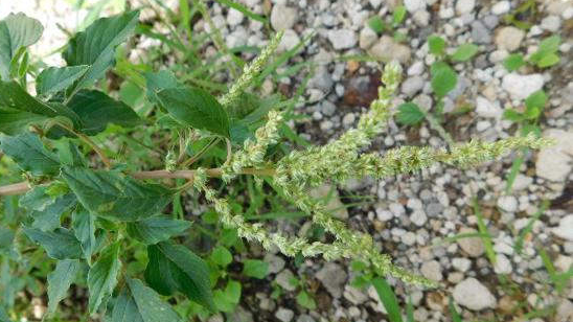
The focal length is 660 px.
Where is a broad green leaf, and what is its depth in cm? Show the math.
Position in the image: (116, 193)
Endpoints: (65, 181), (164, 206)
Apparent size = √((164 - 65)² + (206 - 181)²) = 102 px
True size ≈ 4.2 cm
Depth = focal length · true size / apparent size = 660 · 4.2 / 102 = 27.2 cm
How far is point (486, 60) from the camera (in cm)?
40.5
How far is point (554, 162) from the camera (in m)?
0.387
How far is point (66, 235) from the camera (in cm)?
30.5
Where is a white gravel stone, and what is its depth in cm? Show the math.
Position in the image: (474, 295)
Endpoints: (455, 288), (495, 304)
Apparent size = √((495 - 455)² + (304 - 288)²) = 43 px
True size ≈ 2.6 cm
Depth = focal length · true size / apparent size = 660 · 2.6 / 43 = 39.9 cm
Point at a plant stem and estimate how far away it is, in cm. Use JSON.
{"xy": [134, 175], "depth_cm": 30.6}
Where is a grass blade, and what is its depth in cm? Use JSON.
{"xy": [390, 306], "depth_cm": 39.5}
